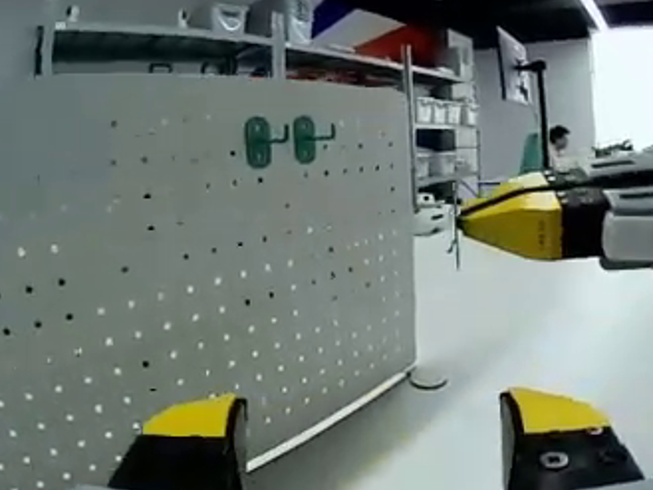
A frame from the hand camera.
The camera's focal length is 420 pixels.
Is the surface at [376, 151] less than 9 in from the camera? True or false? false
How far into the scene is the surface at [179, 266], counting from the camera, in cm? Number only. 31.6
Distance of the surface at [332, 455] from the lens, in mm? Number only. 403
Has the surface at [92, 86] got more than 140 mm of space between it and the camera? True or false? true
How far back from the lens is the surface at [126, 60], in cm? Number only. 230.4
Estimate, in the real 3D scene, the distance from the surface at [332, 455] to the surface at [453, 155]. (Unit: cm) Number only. 453.3
